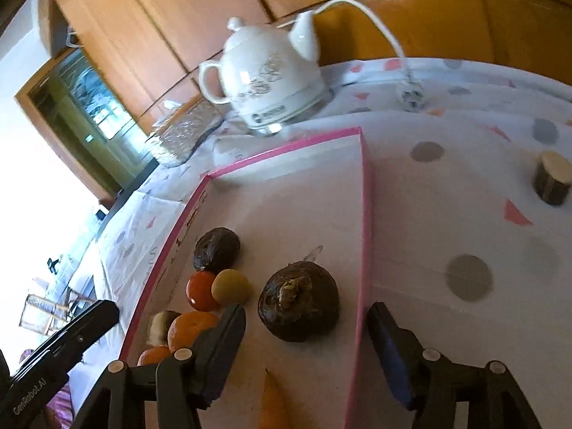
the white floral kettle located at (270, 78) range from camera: 27.3 centimetres
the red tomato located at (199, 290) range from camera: 15.7 centimetres
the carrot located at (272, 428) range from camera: 9.4 centimetres
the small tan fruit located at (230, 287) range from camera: 15.2 centimetres
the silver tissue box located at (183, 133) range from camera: 45.4 centimetres
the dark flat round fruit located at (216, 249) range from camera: 17.7 centimetres
